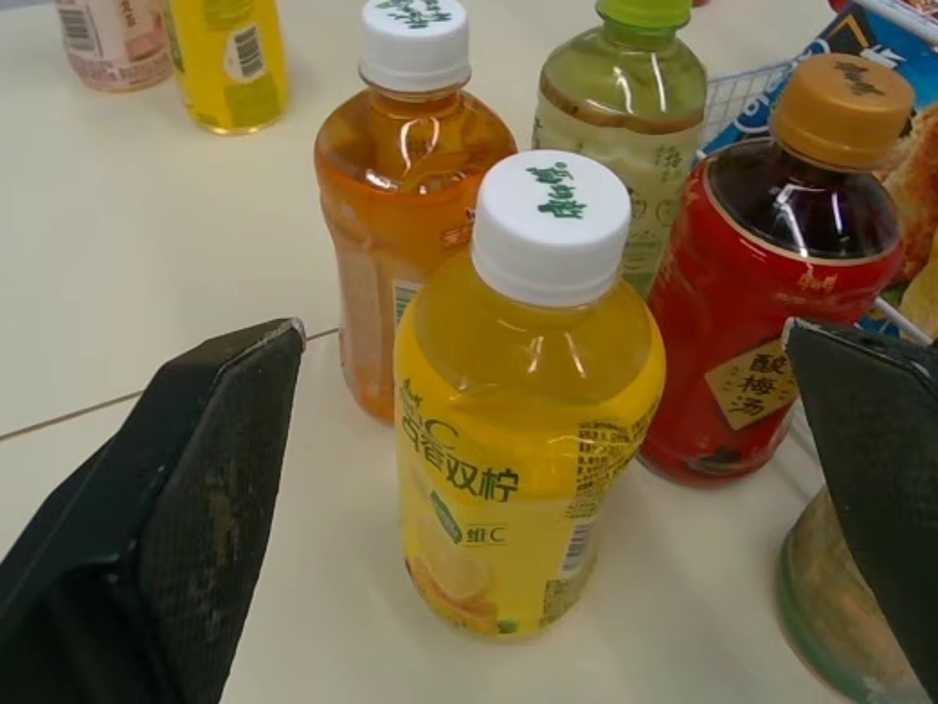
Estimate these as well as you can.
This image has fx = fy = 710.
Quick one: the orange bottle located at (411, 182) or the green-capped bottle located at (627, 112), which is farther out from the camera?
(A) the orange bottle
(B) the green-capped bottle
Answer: B
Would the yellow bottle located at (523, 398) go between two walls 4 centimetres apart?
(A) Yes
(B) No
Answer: B
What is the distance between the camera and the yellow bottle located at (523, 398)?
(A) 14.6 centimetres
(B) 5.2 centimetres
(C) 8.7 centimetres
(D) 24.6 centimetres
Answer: A
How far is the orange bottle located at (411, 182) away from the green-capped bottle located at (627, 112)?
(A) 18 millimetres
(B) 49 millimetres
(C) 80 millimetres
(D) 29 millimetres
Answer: C
